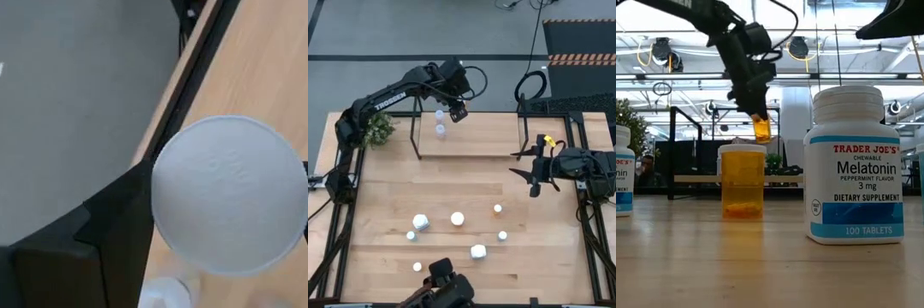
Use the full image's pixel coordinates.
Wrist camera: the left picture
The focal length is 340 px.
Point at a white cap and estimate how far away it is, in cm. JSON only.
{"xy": [172, 155], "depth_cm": 9.2}
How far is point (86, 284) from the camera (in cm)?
5.5
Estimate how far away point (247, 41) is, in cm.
24.9
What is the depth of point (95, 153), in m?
1.18
